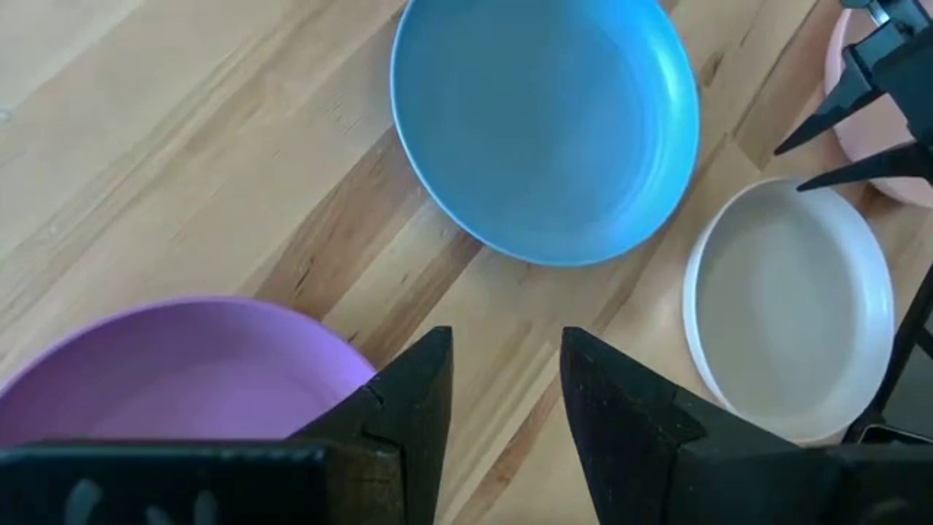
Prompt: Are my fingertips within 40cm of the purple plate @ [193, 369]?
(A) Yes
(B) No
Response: A

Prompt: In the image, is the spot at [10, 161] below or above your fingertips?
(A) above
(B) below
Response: A

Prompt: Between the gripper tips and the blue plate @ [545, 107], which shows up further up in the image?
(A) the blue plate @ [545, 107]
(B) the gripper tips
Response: A

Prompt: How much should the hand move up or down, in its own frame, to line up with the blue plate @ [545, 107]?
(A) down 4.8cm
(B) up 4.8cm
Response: B

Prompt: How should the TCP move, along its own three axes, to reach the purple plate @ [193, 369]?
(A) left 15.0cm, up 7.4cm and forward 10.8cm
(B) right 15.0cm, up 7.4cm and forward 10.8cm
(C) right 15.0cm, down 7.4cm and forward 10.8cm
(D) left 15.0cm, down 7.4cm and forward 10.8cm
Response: D

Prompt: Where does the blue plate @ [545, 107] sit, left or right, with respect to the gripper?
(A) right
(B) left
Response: A

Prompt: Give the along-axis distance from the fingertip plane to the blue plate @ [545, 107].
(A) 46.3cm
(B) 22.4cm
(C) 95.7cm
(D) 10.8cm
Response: B

